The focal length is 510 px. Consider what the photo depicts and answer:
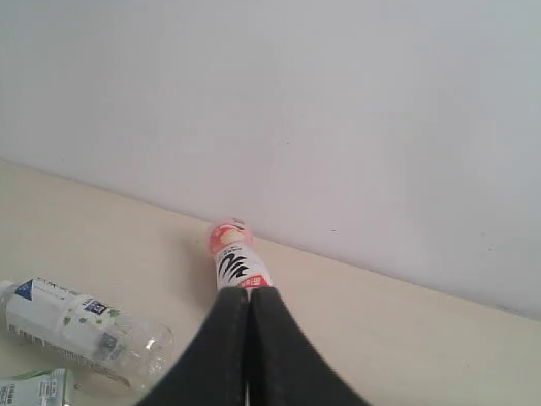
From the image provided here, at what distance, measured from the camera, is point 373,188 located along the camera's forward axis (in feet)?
2.381

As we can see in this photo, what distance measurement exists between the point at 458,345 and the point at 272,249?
11.07 inches

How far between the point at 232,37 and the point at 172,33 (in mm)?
92

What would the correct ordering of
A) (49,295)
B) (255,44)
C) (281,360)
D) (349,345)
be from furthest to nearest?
(255,44) → (349,345) → (49,295) → (281,360)

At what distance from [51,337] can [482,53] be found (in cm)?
56.6

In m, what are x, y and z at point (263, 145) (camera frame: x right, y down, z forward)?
(-0.010, -0.086, 0.751)

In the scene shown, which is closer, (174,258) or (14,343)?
(14,343)

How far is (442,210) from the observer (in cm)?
70.7

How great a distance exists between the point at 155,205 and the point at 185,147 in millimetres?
127

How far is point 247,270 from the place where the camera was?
60.4cm

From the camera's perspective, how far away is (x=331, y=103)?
0.692 metres

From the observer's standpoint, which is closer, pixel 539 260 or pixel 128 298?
pixel 128 298

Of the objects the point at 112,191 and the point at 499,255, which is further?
the point at 112,191

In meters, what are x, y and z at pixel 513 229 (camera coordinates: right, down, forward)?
(0.316, 0.034, 0.687)

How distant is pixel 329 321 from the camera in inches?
25.15

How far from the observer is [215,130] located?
0.766 meters

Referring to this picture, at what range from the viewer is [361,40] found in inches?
25.34

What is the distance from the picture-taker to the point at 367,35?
63.9cm

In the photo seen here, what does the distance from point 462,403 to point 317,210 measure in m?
0.320

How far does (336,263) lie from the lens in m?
0.764

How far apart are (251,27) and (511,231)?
0.437 m

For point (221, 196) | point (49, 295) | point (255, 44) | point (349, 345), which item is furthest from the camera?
point (221, 196)

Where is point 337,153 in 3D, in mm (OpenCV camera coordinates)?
(94, -70, 721)
